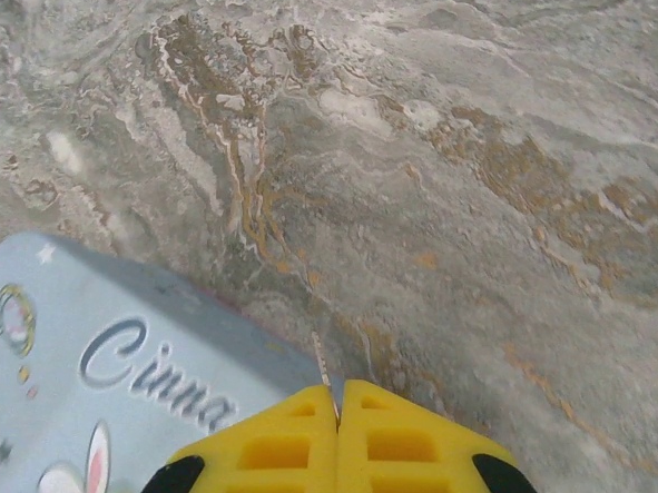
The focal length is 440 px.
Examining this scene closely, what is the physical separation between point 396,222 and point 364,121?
0.05 m

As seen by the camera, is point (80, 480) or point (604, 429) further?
point (604, 429)

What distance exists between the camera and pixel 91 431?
0.380 ft

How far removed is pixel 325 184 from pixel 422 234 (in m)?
0.05

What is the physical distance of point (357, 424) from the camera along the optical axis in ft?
0.24

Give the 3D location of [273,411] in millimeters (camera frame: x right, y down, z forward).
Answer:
(-10, 30, 79)

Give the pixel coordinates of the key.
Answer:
(322, 362)

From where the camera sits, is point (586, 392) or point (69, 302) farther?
point (586, 392)

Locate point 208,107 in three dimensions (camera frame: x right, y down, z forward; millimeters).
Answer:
(-60, -70, 218)

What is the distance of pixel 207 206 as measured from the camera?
0.21 metres

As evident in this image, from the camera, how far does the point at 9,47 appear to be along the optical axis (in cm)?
25.7

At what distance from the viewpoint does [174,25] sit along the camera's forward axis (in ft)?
0.76

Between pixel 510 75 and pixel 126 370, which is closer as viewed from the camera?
pixel 126 370

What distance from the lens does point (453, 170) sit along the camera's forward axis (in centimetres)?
18.5

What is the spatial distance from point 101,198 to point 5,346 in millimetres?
112

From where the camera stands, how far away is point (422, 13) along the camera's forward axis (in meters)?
0.20

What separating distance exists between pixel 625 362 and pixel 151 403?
6.34 inches

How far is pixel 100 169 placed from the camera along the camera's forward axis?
22.6cm
